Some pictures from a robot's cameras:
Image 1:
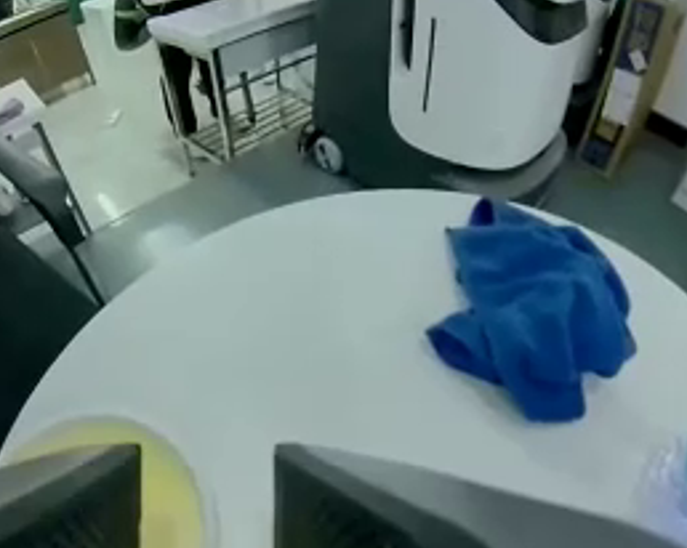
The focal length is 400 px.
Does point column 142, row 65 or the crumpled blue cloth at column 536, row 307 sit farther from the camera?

point column 142, row 65

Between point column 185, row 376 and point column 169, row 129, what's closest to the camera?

point column 185, row 376

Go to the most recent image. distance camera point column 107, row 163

approximately 72.3 inches

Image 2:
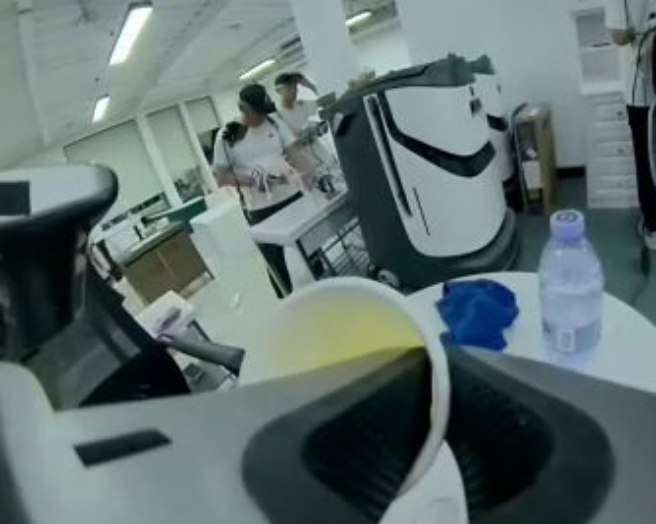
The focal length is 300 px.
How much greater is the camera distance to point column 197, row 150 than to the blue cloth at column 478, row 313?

approximately 202.3 inches

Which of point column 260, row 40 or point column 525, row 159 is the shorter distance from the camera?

point column 525, row 159

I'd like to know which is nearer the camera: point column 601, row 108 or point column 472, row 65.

point column 601, row 108

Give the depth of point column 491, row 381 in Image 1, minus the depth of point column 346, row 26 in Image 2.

-49.7 inches

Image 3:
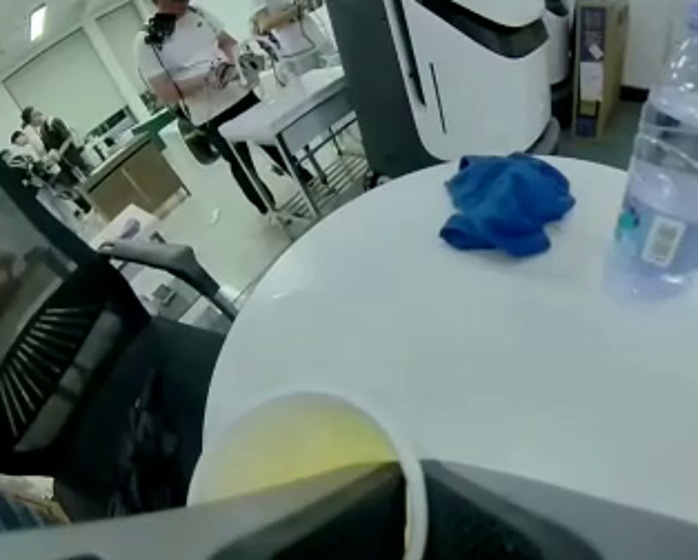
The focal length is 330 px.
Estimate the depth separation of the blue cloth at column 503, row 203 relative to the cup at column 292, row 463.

approximately 4.9 inches

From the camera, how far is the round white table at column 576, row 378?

approximately 6.8 inches

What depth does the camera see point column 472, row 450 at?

approximately 6.9 inches

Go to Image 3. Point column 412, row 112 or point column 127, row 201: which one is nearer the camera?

point column 412, row 112

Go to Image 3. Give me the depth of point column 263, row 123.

approximately 52.6 inches

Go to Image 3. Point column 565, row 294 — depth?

approximately 8.4 inches

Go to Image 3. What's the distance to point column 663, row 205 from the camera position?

approximately 5.2 inches

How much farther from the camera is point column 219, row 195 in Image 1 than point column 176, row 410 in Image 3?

29.9 inches

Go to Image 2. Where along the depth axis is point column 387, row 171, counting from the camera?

approximately 46.2 inches

